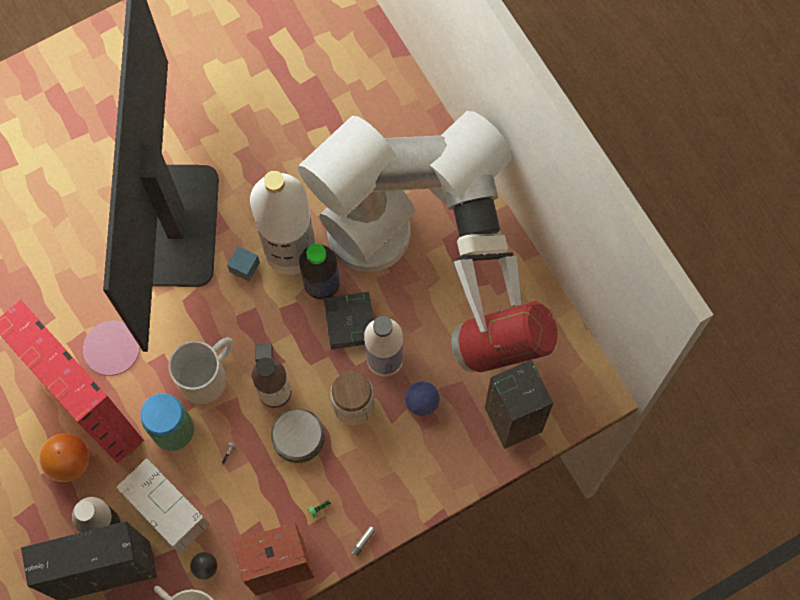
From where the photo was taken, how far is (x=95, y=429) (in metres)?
2.163

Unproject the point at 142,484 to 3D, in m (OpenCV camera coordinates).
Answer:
(-0.402, 0.288, 2.280)

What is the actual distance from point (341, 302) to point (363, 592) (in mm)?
917

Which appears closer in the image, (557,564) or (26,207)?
(26,207)

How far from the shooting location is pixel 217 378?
232.8 centimetres

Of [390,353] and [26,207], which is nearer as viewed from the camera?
[390,353]

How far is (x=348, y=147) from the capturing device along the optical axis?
7.299 ft

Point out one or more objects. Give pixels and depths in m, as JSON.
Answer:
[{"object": "block", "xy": [263, 351], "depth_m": 2.394}, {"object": "ball", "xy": [203, 565], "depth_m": 2.273}]

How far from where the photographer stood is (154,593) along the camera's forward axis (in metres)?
2.303

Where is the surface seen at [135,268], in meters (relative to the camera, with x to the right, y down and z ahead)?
(-0.399, -0.048, 2.201)

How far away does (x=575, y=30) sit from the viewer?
3498 mm

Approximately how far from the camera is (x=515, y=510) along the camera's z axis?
314.6 centimetres

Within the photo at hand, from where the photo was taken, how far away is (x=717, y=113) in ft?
11.246

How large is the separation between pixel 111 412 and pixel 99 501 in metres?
0.166

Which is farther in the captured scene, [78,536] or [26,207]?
[26,207]

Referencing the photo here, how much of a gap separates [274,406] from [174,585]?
325 millimetres

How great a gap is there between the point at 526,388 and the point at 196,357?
0.568 metres

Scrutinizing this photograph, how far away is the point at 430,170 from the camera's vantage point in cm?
226.6
